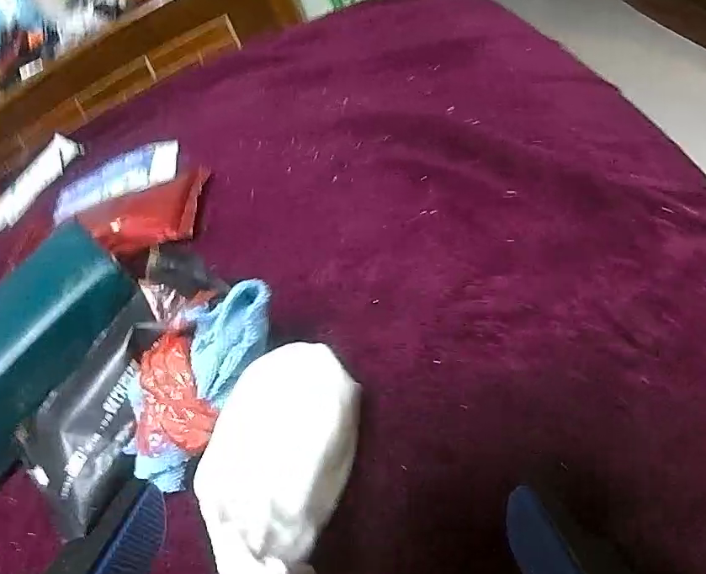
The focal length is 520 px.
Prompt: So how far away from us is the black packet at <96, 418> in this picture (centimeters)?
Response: 18.2 cm

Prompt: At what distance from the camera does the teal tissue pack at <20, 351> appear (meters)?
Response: 0.203 m

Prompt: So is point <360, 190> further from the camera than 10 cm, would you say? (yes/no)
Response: yes

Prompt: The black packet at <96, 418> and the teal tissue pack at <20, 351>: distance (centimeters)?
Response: 6.2 cm

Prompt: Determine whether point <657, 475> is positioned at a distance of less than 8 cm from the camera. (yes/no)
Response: no

